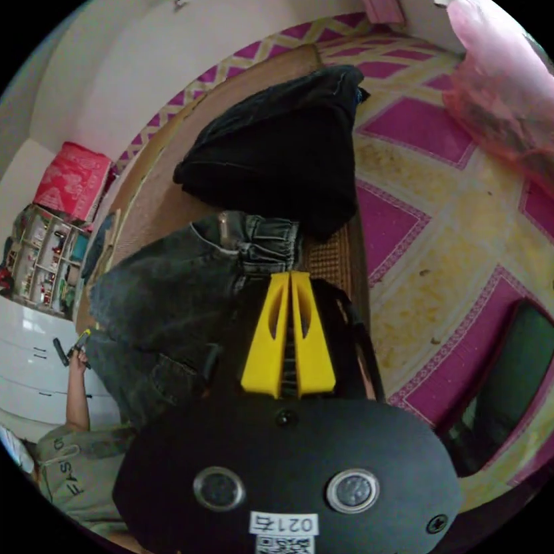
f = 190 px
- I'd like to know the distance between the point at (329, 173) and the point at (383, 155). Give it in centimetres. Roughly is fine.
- 14 centimetres
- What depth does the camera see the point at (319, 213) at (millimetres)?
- 214 millimetres
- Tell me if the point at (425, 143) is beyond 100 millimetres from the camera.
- yes
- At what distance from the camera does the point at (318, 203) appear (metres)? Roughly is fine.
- 0.21 metres
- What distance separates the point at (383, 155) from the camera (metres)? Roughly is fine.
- 0.23 metres
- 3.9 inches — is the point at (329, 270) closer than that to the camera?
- no
